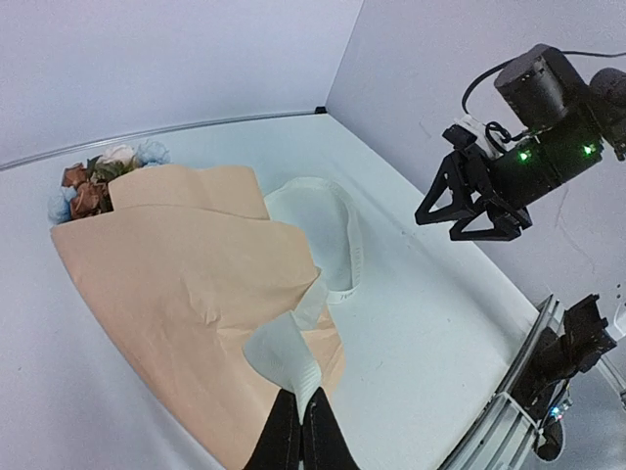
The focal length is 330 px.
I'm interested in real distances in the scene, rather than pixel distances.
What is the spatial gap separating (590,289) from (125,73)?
38.07 inches

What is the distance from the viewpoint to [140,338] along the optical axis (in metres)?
0.292

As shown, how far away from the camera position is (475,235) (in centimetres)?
34.9

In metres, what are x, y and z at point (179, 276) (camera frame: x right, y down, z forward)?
(-0.123, 0.047, 0.311)

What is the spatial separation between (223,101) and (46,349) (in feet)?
1.961

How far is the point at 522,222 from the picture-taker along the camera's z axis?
294 mm

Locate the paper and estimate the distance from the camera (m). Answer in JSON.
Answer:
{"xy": [177, 284], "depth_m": 0.308}

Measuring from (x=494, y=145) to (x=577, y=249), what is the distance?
0.388 metres

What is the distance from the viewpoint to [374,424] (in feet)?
1.070

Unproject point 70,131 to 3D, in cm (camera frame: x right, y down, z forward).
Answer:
(-43.8, -18.2, 50.0)

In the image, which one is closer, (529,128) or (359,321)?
(529,128)

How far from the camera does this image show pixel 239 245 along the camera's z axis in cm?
36.6

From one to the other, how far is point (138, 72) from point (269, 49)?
0.291 meters

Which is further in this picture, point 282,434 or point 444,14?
point 444,14

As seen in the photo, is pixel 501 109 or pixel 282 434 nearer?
pixel 282 434

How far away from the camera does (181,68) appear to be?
1.857ft

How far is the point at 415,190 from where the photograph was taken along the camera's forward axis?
0.707 metres

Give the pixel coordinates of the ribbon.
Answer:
(284, 354)

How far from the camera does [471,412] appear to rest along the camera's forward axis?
360mm
